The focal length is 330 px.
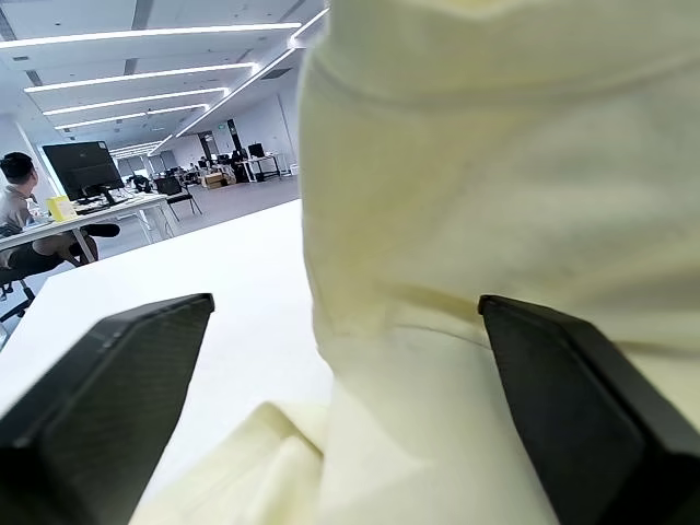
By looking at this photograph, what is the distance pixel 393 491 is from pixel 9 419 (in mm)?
92

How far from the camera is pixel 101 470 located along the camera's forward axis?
2.21 inches

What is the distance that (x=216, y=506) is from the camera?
0.372ft

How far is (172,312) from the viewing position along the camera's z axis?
80 mm

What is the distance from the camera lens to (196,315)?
0.09m

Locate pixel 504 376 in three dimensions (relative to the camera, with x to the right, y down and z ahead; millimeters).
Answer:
(41, 25, 88)

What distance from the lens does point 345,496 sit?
0.10 metres

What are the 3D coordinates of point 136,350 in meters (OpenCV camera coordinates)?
(-0.042, 0.014, 0.066)

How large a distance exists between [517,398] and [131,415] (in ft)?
0.28

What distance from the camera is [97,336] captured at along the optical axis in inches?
2.53

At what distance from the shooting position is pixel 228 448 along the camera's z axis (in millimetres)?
131

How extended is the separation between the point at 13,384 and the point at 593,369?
337 millimetres

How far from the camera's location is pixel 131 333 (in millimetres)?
65

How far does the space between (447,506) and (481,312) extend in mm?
56

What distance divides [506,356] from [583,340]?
26mm

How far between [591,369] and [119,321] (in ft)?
0.29

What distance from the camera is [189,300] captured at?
0.09m

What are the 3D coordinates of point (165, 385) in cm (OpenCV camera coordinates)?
(-4.2, 2.4, 7.6)
